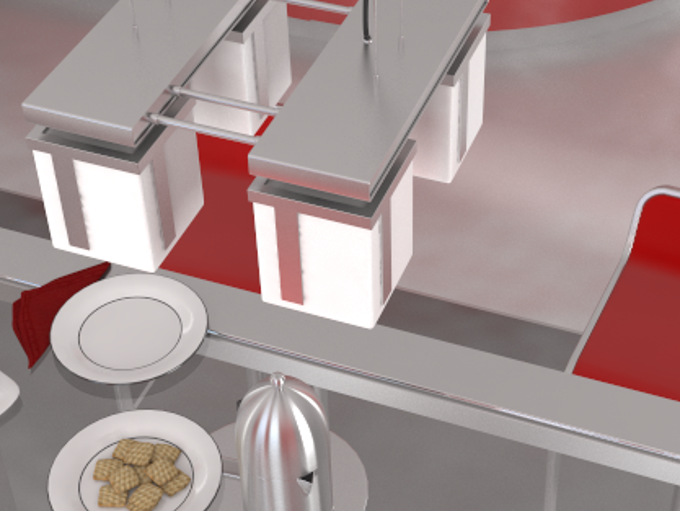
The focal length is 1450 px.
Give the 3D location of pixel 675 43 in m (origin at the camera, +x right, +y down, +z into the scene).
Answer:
(1.00, -0.63, 4.26)

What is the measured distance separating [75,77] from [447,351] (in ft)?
2.93

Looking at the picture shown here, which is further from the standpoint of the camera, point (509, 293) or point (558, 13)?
point (558, 13)

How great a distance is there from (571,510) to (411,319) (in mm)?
1686

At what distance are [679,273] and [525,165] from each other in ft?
4.74

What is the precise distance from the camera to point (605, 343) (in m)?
2.32

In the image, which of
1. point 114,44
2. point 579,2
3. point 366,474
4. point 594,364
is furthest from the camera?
point 579,2

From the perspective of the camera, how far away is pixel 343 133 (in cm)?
113

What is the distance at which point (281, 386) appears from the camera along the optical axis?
5.08ft

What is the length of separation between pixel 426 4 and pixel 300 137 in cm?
22

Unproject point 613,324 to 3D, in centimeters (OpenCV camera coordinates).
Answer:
(45, 11, 235)

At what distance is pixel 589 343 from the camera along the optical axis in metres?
2.32

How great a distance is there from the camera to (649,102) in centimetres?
404

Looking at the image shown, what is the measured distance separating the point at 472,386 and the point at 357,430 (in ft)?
0.55

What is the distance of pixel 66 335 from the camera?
6.53 ft

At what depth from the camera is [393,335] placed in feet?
6.52

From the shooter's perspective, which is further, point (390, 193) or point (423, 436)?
point (423, 436)

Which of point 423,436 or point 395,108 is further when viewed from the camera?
point 423,436

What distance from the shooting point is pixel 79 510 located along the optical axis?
1773 mm

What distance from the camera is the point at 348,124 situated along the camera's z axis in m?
1.13

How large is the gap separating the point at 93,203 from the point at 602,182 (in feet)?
8.96

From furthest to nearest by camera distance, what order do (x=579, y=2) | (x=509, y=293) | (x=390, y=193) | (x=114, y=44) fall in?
(x=579, y=2)
(x=509, y=293)
(x=114, y=44)
(x=390, y=193)

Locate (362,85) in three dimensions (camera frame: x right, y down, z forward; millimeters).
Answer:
(19, -138, 1173)
